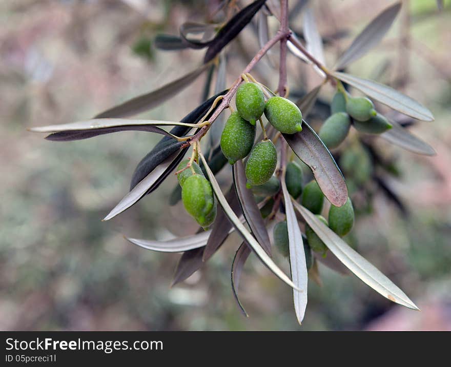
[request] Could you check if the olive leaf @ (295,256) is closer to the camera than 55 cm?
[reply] Yep.
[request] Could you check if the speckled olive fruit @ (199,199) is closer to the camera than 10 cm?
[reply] Nope.
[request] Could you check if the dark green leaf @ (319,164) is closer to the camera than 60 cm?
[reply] Yep.
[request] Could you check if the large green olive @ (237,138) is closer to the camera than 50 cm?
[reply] Yep.
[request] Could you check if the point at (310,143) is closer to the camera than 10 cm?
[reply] Nope.
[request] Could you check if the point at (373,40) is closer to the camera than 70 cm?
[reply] Yep.
